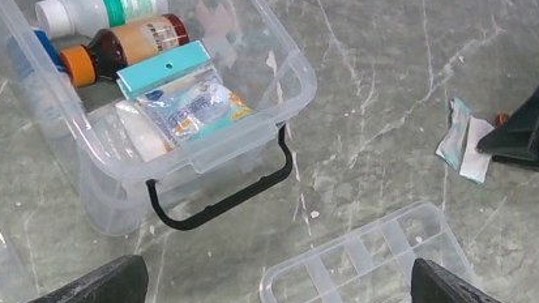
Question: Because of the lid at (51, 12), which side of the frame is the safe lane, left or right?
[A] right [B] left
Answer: [A] right

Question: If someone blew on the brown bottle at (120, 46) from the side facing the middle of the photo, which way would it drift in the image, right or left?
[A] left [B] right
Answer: [A] left

